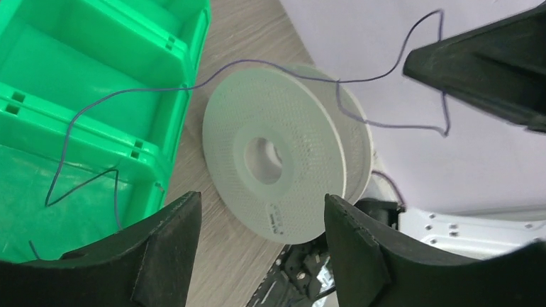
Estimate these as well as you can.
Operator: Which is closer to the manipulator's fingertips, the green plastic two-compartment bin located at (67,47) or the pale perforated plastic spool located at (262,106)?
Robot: Nearer: the pale perforated plastic spool
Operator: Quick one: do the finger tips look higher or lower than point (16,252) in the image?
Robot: Higher
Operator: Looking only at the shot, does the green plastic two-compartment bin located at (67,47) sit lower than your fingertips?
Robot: No
